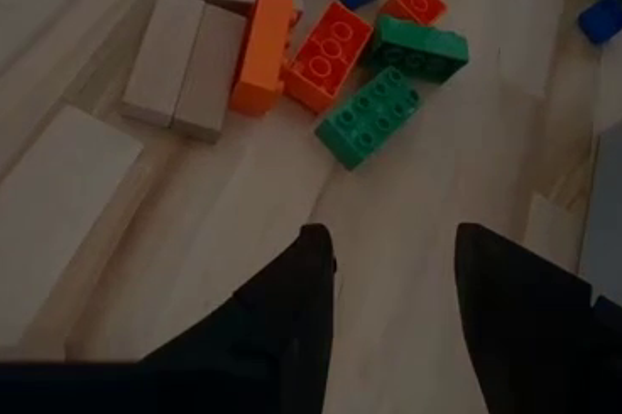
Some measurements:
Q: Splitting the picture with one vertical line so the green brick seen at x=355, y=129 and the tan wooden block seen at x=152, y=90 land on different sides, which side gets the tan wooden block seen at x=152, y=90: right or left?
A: Left.
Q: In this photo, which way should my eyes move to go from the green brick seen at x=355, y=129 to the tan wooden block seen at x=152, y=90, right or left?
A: Left.
